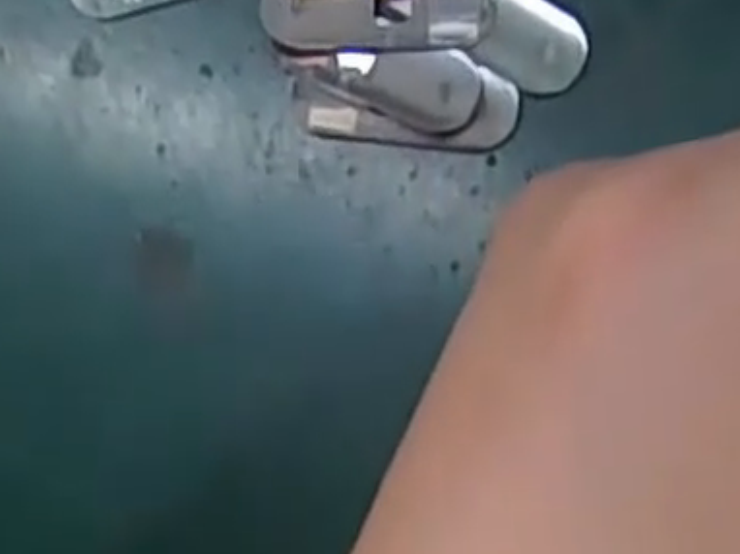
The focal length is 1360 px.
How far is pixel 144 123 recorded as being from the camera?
0.309 meters

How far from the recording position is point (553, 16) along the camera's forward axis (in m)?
0.295

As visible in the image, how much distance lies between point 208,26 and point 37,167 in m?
0.051

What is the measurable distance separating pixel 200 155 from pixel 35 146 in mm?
39

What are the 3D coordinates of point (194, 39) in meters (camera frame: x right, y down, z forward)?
(-0.039, -0.053, 0.309)

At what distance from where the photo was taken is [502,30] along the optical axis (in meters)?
0.297

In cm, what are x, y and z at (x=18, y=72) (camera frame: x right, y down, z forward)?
(-8.1, -4.7, 31.6)

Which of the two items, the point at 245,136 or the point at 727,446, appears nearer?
the point at 727,446

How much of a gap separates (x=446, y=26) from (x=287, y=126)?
0.135ft

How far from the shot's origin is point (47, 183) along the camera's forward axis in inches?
12.29

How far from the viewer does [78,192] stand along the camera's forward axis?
31.1 centimetres

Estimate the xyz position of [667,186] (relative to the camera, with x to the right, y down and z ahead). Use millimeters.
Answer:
(26, -8, 121)

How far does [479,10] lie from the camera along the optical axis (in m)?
0.298

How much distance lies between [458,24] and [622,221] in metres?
0.184

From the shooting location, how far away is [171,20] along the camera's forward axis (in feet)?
1.018

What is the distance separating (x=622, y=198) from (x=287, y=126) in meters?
0.187

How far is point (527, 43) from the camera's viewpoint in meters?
0.296

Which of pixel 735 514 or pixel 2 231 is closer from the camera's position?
pixel 735 514

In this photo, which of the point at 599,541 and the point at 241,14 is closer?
the point at 599,541

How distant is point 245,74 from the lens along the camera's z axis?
30.6cm
